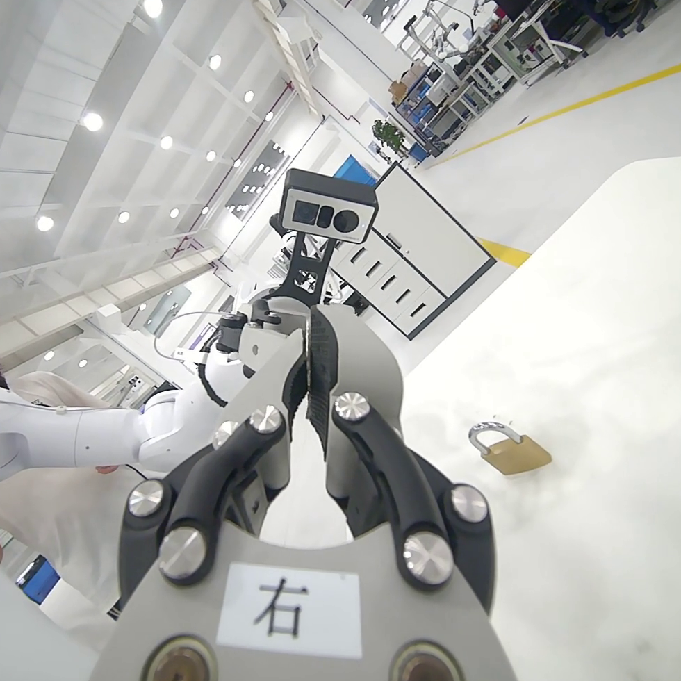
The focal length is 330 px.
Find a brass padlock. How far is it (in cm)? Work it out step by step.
Position in the image: (513, 456)
Edges: (474, 425), (534, 469)
Apparent span = √((534 - 474)² + (469 - 425)²) = 74 px
True span ≈ 5.7 cm
Distance from the camera = focal length · true span / apparent span = 330 · 5.7 / 74 = 25.4 cm
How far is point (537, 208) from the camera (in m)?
1.955
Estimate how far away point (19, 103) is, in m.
2.404
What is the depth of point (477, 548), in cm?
6.1
